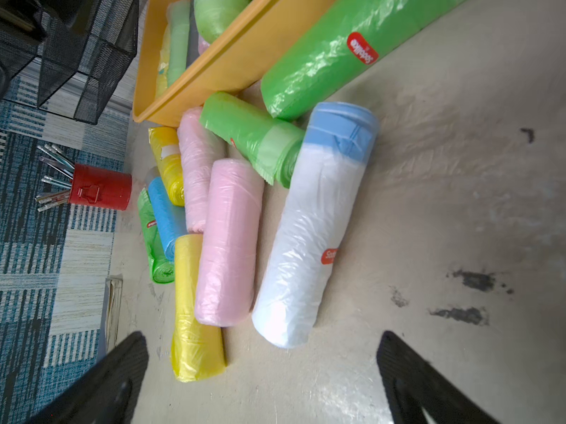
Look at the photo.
Operator: depth check: the surface at (503, 349) vs the surface at (234, 165), which is farther
A. the surface at (234, 165)
B. the surface at (503, 349)
Robot: A
Operator: The surface at (165, 227) vs the surface at (465, 221), which is nearer the lens?
A. the surface at (465, 221)
B. the surface at (165, 227)
Robot: A
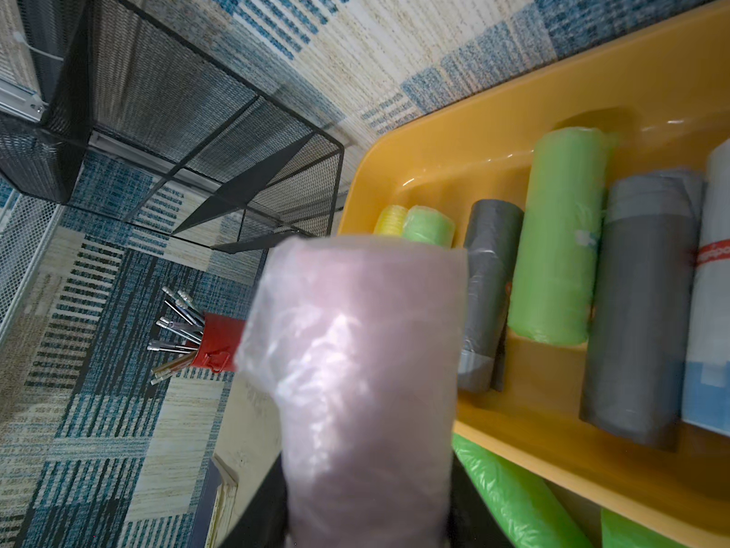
Operator: depth check: the surface at (583, 510) vs the surface at (534, 29), which is farther
A. the surface at (534, 29)
B. the surface at (583, 510)
Robot: A
Operator: The surface at (503, 297) vs the surface at (122, 116), which is nearer the lens?
A. the surface at (503, 297)
B. the surface at (122, 116)
Robot: A
